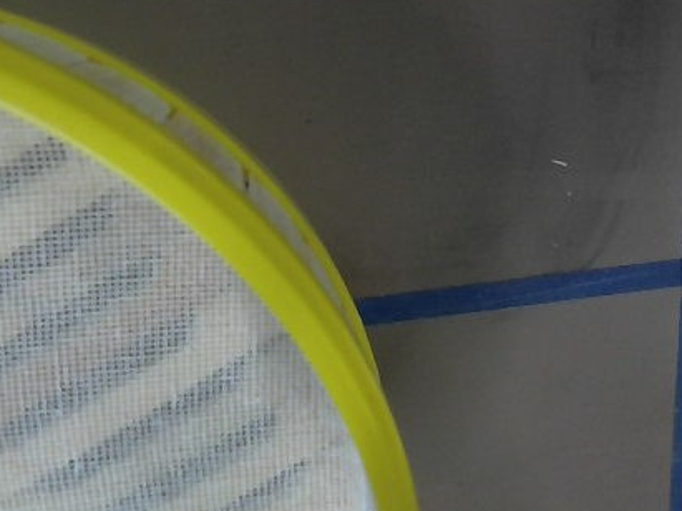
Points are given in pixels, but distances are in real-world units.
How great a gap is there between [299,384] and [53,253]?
0.179 feet

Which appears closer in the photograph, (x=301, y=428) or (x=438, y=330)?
(x=301, y=428)

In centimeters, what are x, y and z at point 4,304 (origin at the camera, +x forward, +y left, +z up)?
(15.1, 6.6, -1.0)

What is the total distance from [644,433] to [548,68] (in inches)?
5.36

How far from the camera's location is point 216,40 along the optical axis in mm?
228

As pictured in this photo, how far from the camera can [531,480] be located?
27.9 cm

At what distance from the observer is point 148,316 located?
153 millimetres

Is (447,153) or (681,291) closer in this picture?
(447,153)

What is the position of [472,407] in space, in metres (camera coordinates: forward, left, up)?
(0.268, -0.046, -0.053)

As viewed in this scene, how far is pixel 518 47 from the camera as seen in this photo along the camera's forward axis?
0.237 meters

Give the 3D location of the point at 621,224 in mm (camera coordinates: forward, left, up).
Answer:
(255, -93, 10)

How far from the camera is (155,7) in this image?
0.734ft

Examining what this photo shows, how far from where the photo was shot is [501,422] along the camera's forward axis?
27.1 cm

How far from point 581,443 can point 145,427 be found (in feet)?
0.575

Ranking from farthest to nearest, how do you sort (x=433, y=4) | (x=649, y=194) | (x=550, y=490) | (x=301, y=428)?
(x=550, y=490) → (x=649, y=194) → (x=433, y=4) → (x=301, y=428)

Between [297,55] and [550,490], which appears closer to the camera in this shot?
[297,55]

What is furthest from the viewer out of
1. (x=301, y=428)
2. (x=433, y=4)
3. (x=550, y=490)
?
(x=550, y=490)

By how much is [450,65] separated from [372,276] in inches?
2.75

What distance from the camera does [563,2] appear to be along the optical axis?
234 millimetres

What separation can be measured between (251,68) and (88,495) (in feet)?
0.422

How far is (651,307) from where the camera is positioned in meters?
0.264

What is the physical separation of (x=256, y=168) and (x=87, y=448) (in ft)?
0.235

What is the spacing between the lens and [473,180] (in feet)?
0.808
